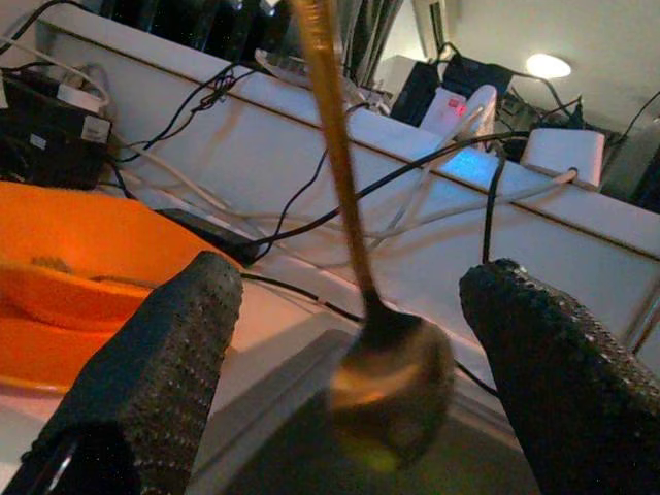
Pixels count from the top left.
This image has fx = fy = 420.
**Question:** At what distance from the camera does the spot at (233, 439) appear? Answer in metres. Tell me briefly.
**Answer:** Relative to the camera, the spot at (233, 439) sits at a depth of 0.243m.

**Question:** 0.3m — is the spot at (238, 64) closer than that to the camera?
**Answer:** No

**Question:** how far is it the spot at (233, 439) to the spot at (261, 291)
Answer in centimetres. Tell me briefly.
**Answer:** As the crow flies, the spot at (233, 439) to the spot at (261, 291) is 24.6cm.

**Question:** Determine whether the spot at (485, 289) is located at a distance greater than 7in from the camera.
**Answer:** No

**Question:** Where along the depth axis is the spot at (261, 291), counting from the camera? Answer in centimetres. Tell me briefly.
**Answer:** The camera is separated from the spot at (261, 291) by 48.1cm.

